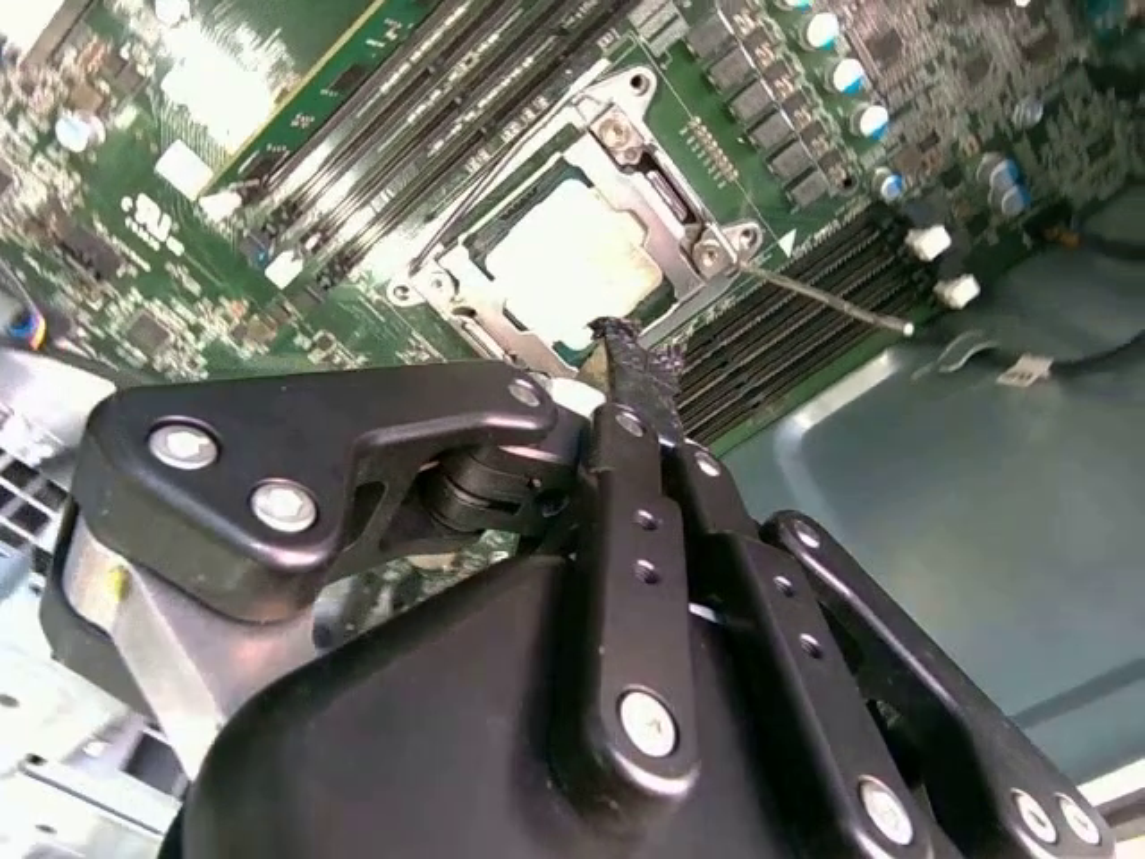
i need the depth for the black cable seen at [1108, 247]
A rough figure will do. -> Roughly 0.20 m from the viewpoint.
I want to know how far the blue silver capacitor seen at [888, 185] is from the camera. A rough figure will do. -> Close to 0.20 m.
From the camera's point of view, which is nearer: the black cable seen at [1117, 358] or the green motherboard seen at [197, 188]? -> Going with the black cable.
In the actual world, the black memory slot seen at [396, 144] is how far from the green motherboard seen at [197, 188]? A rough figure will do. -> approx 0.06 m
